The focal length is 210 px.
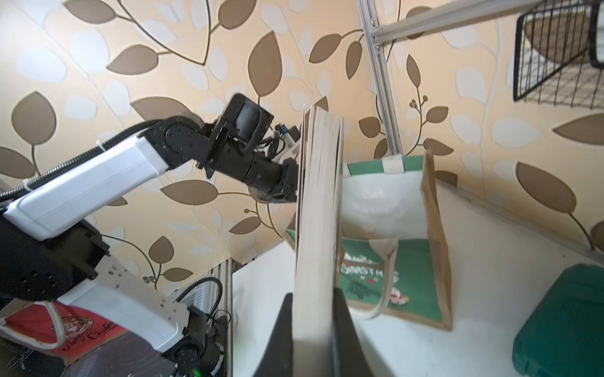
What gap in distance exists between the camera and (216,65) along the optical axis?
0.559 meters

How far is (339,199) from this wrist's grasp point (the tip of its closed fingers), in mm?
48

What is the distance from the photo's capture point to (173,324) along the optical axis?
41.1 cm

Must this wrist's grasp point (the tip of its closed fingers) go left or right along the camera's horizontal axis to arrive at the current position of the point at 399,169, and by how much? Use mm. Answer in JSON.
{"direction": "right", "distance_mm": 167}

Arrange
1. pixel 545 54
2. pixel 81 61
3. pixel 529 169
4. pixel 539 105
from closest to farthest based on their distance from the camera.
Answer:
pixel 545 54
pixel 539 105
pixel 529 169
pixel 81 61

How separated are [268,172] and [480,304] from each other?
45.3 centimetres

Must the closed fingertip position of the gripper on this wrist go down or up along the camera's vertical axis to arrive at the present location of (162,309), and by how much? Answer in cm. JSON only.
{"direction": "down", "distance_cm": 17.4}

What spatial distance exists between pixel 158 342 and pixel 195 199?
1.198 feet

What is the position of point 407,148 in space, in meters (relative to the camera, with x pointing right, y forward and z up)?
(0.364, 0.769, 0.124)

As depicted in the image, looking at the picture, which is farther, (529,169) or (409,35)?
(409,35)

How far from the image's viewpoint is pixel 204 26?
1.713ft

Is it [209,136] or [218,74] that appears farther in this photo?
[218,74]

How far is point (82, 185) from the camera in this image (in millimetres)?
282

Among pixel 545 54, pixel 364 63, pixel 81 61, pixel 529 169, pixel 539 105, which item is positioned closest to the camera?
pixel 545 54

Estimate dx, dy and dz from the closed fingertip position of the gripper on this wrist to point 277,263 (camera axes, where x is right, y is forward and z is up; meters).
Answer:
(-0.096, 0.590, -0.188)

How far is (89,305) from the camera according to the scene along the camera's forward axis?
334 millimetres

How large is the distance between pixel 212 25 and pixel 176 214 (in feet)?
1.689

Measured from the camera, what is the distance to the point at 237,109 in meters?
0.340

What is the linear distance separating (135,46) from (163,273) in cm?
64.3

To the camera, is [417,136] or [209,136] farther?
[417,136]

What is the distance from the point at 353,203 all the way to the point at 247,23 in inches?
19.98

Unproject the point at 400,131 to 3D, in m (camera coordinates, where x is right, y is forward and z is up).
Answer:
(0.335, 0.760, 0.179)

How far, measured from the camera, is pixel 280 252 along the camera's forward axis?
0.716 meters

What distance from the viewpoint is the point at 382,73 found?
68.1 cm

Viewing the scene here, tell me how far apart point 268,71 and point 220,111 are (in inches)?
6.80

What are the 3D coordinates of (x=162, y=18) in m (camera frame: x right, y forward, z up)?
(-0.337, 0.492, 0.363)

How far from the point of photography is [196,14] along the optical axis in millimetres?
510
